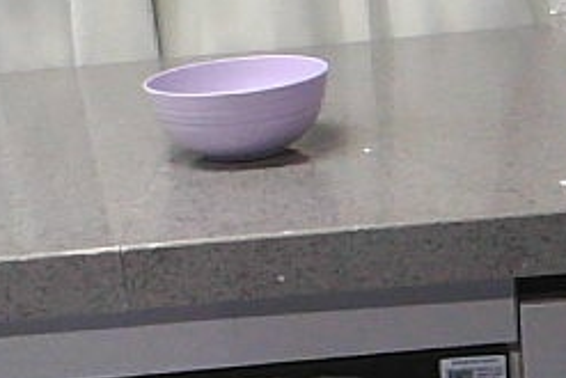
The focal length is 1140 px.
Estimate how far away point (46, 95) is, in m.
1.11
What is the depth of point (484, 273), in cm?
64.9
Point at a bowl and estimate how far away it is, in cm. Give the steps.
Pixel: (244, 106)
Edge pixels: (154, 107), (319, 107)
Apparent span = 319 − 154 = 165 px
Actual span ≈ 11.3 cm
Depth = focal length × actual span ÷ apparent span = 1140 × 11.3 ÷ 165 = 78.1 cm
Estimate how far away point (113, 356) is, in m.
0.68
